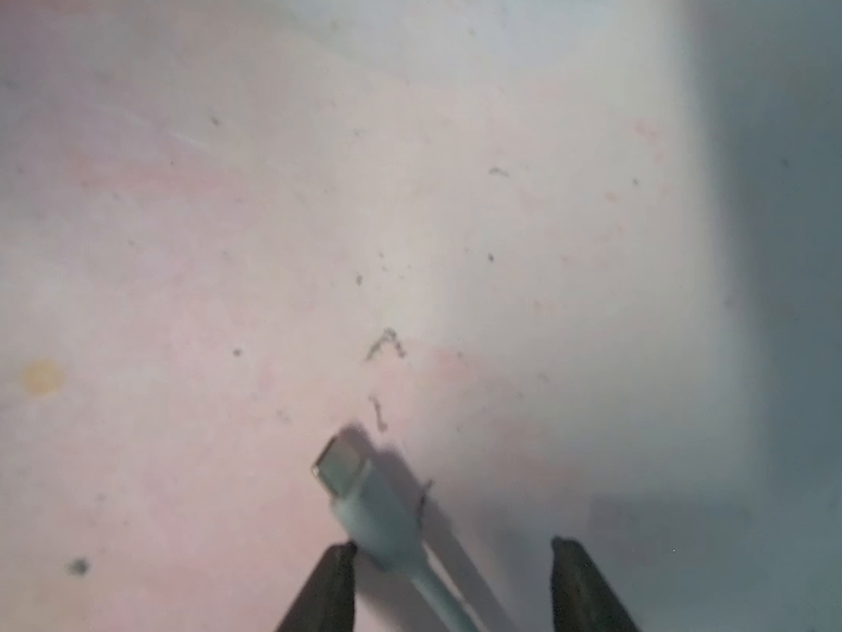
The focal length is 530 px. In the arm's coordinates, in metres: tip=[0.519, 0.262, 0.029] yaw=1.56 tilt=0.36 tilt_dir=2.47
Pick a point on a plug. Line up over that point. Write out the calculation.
Plug: at (343, 469)
Spot straight below the gripper: (432, 534)
Gap right in the image ~ -0.017 m
Gap up in the image ~ 0.015 m
Image right, in the arm's axes = (cos(yaw), sin(yaw)) = (cos(1.56), sin(1.56)) = (0.011, 1.000)
Image up, in the arm's axes = (-sin(yaw), cos(yaw)) = (-1.000, 0.011)
Move = gap right * image right + gap up * image up = -0.017 * (0.011, 1.000) + 0.015 * (-1.000, 0.011) = (-0.015, -0.017) m
New position = tip + move = (0.519, 0.262) + (-0.015, -0.017) = (0.504, 0.245) m
Distance to move = sqrt((-0.015)**2 + (-0.017)**2) = 0.023 m
Lined up already (within 0.02 m)? 0.023 >= 0.02, so no
